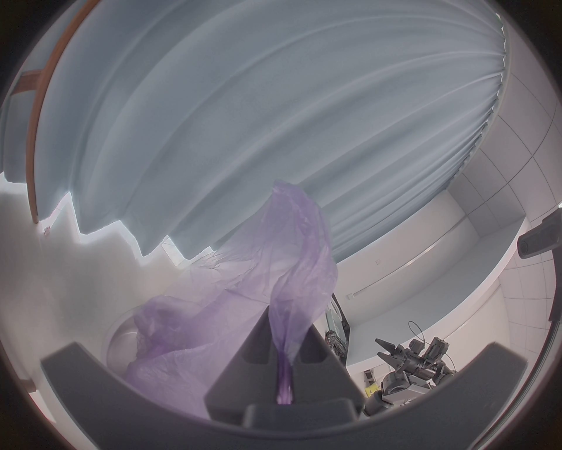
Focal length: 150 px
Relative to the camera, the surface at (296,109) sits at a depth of 23.1 cm.
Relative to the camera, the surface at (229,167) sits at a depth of 27.6 cm.
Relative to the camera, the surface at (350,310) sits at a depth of 197.4 cm.
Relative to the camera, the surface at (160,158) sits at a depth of 25.9 cm.
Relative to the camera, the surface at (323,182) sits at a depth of 54.0 cm.
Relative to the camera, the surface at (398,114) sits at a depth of 31.0 cm.
